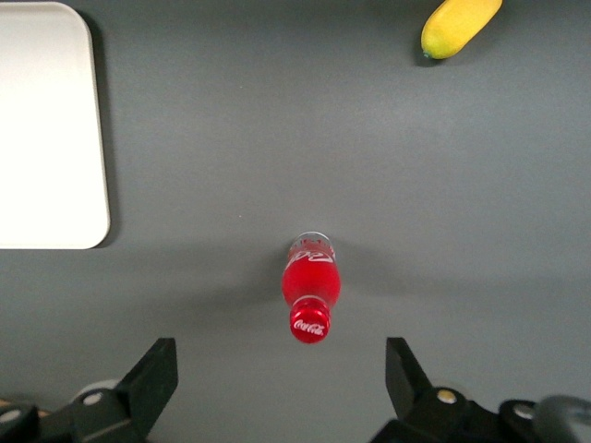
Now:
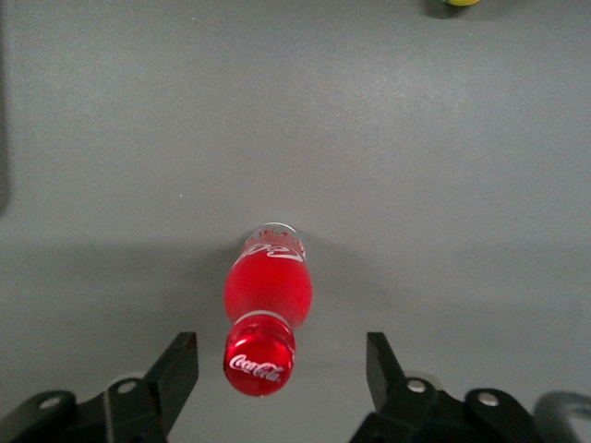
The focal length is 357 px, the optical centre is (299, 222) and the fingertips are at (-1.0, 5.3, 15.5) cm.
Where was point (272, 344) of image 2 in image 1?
[317, 313]
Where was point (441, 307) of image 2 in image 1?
[446, 288]
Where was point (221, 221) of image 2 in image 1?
[271, 233]
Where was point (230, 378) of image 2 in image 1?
[294, 333]
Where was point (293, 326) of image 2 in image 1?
[329, 305]
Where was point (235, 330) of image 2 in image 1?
[295, 307]
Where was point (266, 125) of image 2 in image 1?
[299, 160]
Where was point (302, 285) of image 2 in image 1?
[334, 280]
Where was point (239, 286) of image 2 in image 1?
[292, 281]
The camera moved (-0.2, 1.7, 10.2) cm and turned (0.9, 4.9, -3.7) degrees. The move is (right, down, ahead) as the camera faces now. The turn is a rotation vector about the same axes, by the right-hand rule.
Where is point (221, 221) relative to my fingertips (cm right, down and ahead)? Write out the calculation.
In image 1: (271, 233)
Lens distortion: small
Corrected for the turn = (271, 233) rotated by (-0.9, -4.9, 3.7) degrees = (239, 236)
Shift in x = 239 − 221 = 18 px
Pixels from centre = 239 − 299 = -60 px
Depth = (focal length × move right − pixels from centre × move ahead) ÷ shift = (357 × (-0.2) − (-60) × 10.2) ÷ 18 = (-71.4 − (-612)) ÷ 18 = 540.6 ÷ 18 = 30.0 cm
Right of the camera = (x − centre x) × depth ÷ focal length = (221 − 299) × 30.0 ÷ 357 = -6.6 cm
Down from the camera = (y − centre y) × depth ÷ focal length = (221 − 222) × 30.0 ÷ 357 = -0.1 cm
From the fingertips = (right, down, depth) − fingertips = (-6.6, -0.1, 30.0) − (-1.0, 5.3, 15.5) = (-5.6, -5.4, 14.5) cm
Between the fingers? no
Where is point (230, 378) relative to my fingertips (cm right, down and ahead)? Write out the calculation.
In image 1: (294, 333)
Lens distortion: small
Corrected for the turn = (294, 333) rotated by (-0.9, -4.9, 3.7) degrees = (256, 338)
Shift in y = 338 − 378 = -40 px
Pixels from centre = 338 − 222 = 116 px
Depth = (focal length × move down − pixels from centre × move ahead) ÷ shift = (357 × 1.7 − 116 × 10.2) ÷ (-40) = (606.9 − 1183.2) ÷ (-40) = -576.3 ÷ (-40) = 14.4 cm
Right of the camera = (x − centre x) × depth ÷ focal length = (230 − 299) × 14.4 ÷ 357 = -2.8 cm
Down from the camera = (y − centre y) × depth ÷ focal length = (378 − 222) × 14.4 ÷ 357 = 6.3 cm
From the fingertips = (right, down, depth) − fingertips = (-2.8, 6.3, 14.4) − (-1.0, 5.3, 15.5) = (-1.8, 1.0, -1.1) cm
Between the fingers? yes
